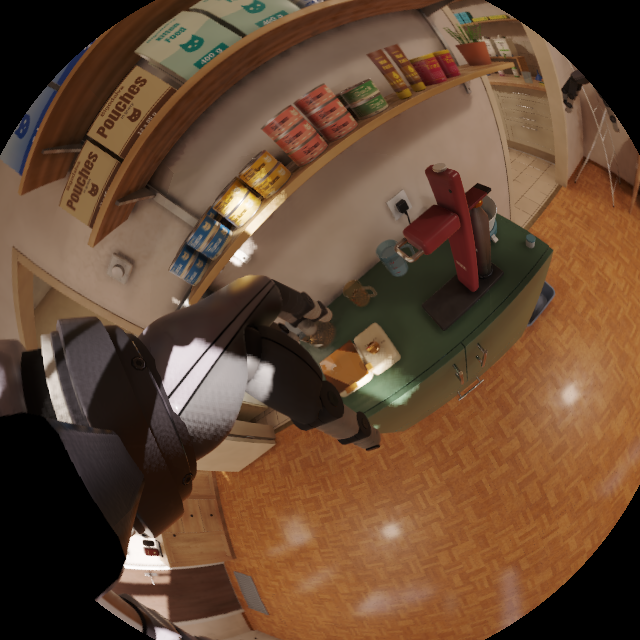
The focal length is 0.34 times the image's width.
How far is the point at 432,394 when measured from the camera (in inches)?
26.60

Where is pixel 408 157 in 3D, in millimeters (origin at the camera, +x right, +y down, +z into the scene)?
(284, -522, 519)

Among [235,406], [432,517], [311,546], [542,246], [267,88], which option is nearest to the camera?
[235,406]

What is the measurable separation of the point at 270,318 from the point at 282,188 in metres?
0.345

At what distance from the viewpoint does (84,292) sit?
42.3 cm

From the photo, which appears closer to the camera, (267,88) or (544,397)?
(267,88)

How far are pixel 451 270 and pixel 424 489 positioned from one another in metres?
1.214

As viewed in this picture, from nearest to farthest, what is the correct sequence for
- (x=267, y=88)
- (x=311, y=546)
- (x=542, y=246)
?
(x=267, y=88) → (x=542, y=246) → (x=311, y=546)

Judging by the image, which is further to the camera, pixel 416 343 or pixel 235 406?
pixel 416 343

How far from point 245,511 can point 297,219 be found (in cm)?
257.0

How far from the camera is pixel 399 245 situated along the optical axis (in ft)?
1.224

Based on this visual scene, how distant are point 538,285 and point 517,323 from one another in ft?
0.653

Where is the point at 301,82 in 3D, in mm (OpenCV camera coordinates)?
(-46, -588, 301)

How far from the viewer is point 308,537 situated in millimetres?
1092

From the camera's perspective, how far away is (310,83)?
0.308 meters

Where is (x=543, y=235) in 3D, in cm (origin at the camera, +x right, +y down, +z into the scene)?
(170.1, -64.3, 92.1)

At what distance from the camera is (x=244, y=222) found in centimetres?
37.8

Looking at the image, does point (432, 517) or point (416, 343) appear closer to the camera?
point (416, 343)

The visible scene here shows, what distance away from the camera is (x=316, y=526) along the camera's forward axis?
44.08 inches

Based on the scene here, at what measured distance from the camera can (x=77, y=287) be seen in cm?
39.8

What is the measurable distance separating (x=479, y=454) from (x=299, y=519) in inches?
55.99

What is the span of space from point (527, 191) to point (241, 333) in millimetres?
2467

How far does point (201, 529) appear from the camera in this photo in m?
1.297
